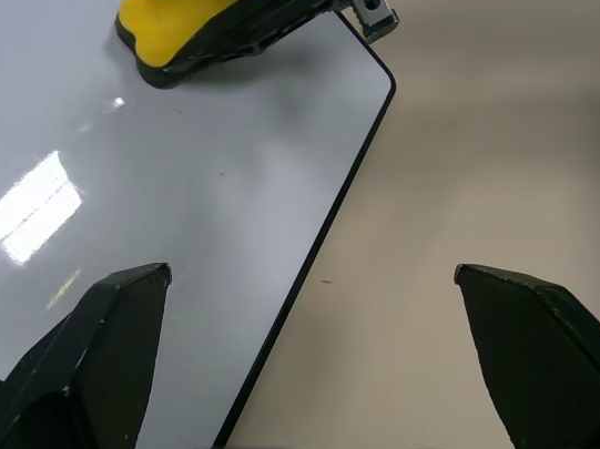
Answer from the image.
Seen from the camera, the spot at [501, 408] lies at a depth of nine centimetres.
Of the two, the eraser at [186, 24] and the spot at [10, 292], the one nearest the camera is the spot at [10, 292].
The spot at [596, 417] sits six centimetres from the camera.
The spot at [82, 349] appears at a camera distance of six centimetres.
In this photo, of the spot at [329, 192] and the spot at [117, 191], the more distant one is the spot at [329, 192].
Taking depth into account, the eraser at [186, 24] and the spot at [10, 292] are twelve centimetres apart.
Along the camera's viewing axis, the spot at [280, 438] is sixteen centimetres out.
The Euclidean distance from the spot at [596, 417] to the spot at [82, 349] measures seven centimetres.
